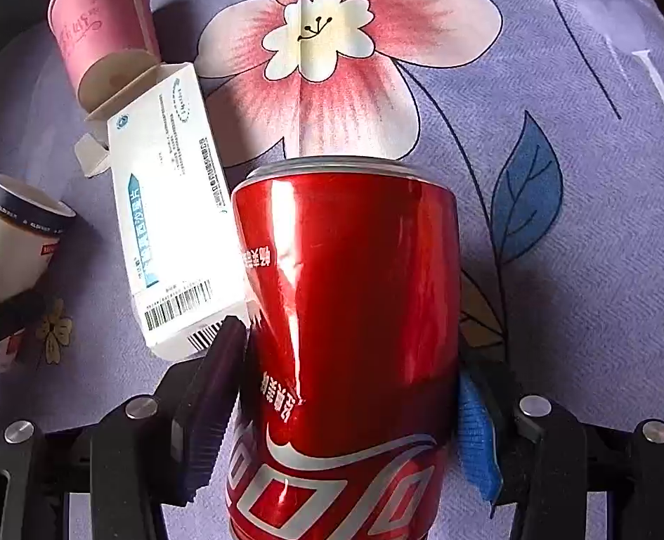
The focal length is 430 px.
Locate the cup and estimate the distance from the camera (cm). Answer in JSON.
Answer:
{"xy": [16, 235], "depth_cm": 18.4}

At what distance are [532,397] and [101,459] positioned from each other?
0.082m

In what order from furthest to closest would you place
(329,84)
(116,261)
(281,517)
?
1. (116,261)
2. (329,84)
3. (281,517)

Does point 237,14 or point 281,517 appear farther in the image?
point 237,14

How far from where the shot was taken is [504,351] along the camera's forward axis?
0.139 m

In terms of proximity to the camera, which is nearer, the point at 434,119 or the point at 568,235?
the point at 568,235

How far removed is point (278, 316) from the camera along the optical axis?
88 mm

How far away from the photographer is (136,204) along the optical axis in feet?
0.606

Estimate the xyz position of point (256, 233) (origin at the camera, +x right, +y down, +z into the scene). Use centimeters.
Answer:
(-1.6, -0.8, 9.1)

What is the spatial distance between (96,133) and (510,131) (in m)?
0.217

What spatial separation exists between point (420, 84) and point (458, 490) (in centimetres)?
16.2

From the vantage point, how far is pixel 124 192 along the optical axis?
189mm

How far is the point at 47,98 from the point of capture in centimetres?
27.4

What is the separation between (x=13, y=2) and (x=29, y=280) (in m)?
0.420

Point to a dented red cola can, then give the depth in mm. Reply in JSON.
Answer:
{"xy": [346, 368], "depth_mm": 85}

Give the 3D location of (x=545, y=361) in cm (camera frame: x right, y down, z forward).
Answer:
(7.3, 3.3, 13.4)

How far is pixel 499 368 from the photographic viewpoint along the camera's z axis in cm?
9.4

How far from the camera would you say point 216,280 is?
16.3cm

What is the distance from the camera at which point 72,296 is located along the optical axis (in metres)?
0.215
